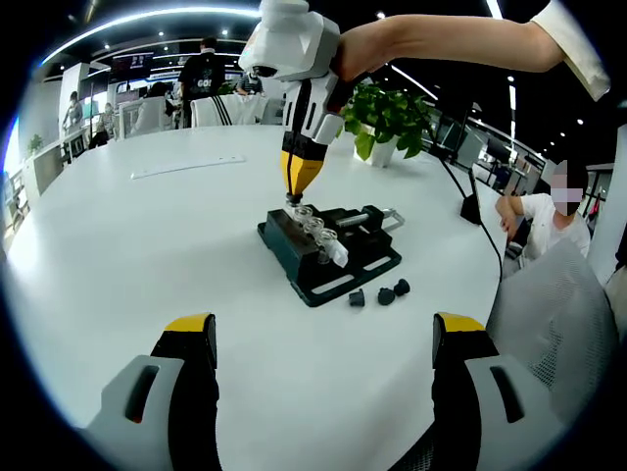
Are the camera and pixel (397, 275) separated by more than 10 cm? Yep
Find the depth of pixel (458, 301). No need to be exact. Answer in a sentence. The range from the camera to pixel (458, 301) is 22 cm.
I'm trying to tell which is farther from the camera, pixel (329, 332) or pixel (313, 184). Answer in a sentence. Of pixel (329, 332) and pixel (313, 184), the one sitting further away is pixel (313, 184).
